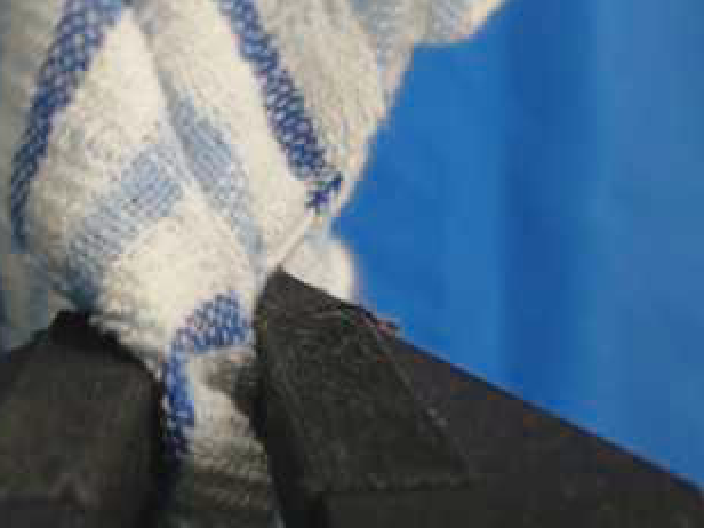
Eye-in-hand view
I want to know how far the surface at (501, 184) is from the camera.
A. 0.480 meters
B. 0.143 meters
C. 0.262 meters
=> A
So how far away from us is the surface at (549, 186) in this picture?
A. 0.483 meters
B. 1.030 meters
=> A
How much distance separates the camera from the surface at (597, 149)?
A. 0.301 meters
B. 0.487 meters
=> B
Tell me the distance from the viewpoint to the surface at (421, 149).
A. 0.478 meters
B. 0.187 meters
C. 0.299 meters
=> A
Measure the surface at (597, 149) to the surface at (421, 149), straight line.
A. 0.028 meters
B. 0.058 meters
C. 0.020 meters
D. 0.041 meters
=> B
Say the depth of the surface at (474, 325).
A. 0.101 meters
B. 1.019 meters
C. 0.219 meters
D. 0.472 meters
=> D
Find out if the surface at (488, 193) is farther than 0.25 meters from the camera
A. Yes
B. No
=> A
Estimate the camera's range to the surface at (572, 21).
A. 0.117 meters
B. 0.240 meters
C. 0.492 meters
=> C
